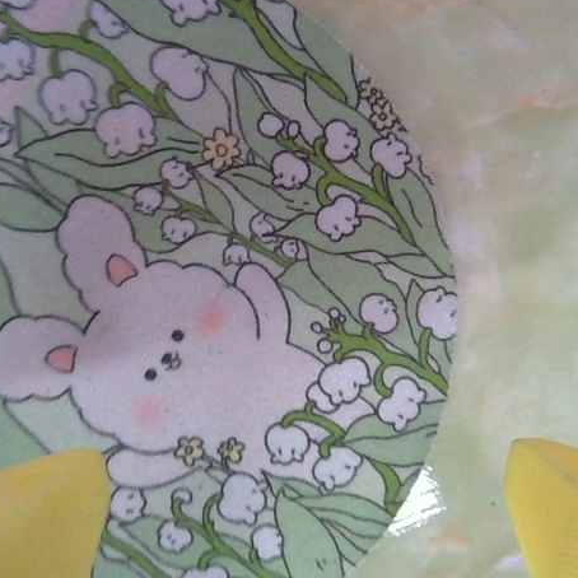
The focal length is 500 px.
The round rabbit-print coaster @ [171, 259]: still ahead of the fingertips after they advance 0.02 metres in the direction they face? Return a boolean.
true
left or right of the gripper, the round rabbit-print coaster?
left
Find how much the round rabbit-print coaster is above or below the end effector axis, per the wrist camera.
up 0.027 metres
